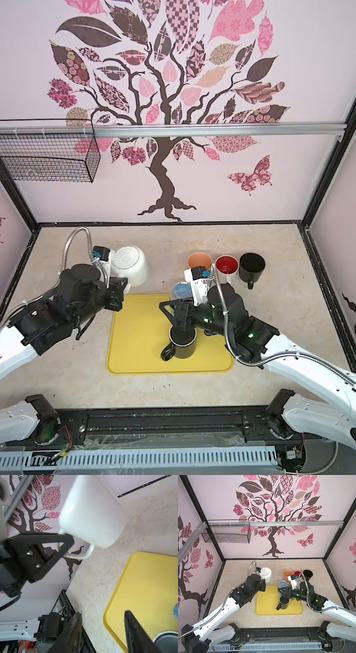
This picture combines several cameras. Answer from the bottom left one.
> The mug at pixel column 92, row 513 within 5.7 cm of the fingers' ends?
A) No B) Yes
A
> How far are you from the yellow tray at pixel column 146, row 590? Measure from the fingertips.
A) 24 cm B) 13 cm
A
